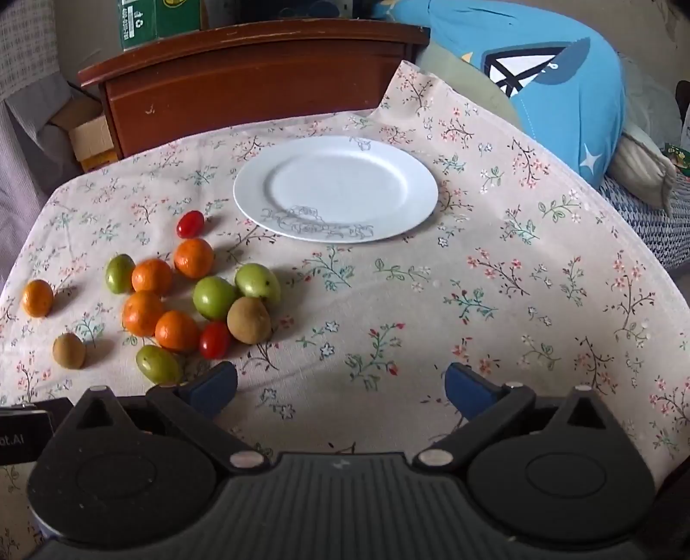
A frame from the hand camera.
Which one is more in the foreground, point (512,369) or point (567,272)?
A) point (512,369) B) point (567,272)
A)
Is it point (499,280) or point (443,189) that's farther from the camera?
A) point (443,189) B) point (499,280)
A)
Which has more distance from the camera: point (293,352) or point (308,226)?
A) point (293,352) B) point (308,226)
B)
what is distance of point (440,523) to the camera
4 cm
